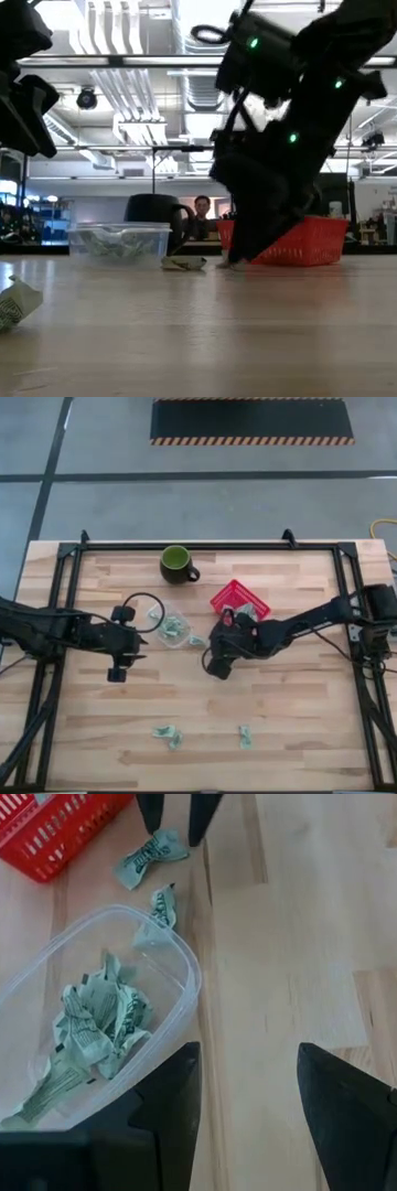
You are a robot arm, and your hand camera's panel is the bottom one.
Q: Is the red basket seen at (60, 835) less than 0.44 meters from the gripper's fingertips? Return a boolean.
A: True
